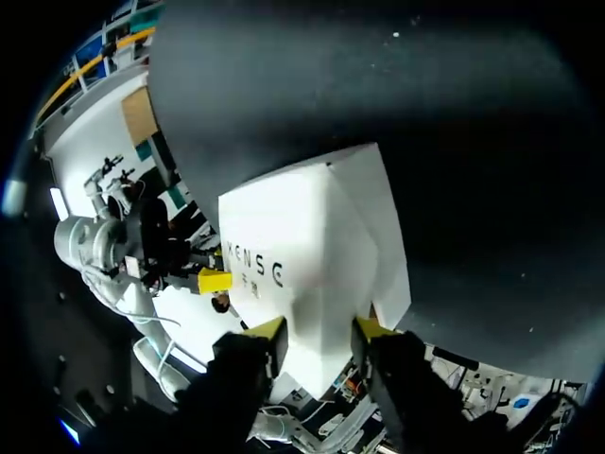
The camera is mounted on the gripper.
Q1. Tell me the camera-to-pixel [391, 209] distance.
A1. Measured from the camera, pixel [391, 209] is 0.116 metres away.

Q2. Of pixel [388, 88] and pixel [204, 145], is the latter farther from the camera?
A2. yep

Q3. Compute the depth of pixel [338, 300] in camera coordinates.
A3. The depth of pixel [338, 300] is 0.102 metres.

